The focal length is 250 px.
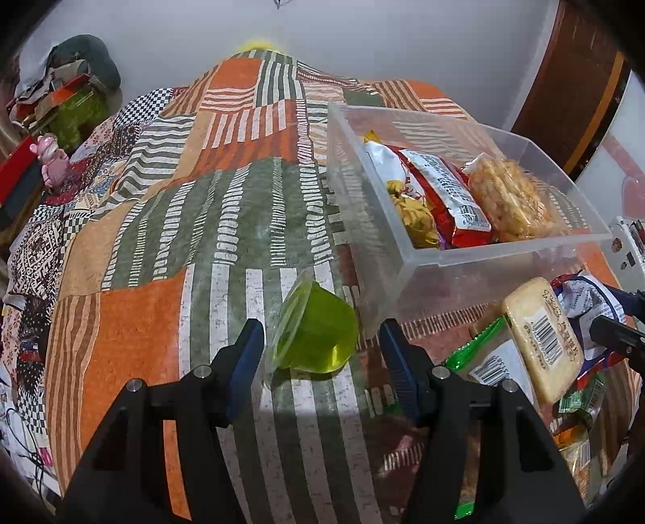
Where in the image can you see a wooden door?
(564,81)

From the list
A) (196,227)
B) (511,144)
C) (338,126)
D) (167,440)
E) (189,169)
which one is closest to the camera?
(167,440)

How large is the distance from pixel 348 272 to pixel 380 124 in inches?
4.83

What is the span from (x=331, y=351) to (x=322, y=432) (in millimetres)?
48

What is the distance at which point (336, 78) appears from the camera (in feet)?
1.993

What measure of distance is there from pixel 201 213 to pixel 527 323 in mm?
240

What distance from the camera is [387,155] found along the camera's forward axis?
12.1 centimetres

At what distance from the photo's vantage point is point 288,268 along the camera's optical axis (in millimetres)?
172

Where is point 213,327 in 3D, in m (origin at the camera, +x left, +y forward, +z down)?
(0.067, 0.137, 0.041)

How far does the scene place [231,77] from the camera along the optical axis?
44.2cm

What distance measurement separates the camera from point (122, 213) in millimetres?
205

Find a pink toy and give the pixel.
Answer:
(50,161)

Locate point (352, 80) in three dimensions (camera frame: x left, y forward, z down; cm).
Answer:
(-8.7, 60.8, -54.8)

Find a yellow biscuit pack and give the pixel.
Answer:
(540,339)

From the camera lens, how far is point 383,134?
0.182 meters

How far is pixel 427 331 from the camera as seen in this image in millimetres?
137

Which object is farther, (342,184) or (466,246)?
(342,184)

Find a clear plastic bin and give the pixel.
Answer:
(504,258)

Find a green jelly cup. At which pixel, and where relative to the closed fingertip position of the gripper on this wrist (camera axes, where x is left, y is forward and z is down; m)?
[315,333], offset (0.004, -0.017, -0.001)

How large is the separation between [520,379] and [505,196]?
12.1 cm

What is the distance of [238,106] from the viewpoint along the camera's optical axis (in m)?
0.409

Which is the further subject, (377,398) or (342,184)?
(342,184)
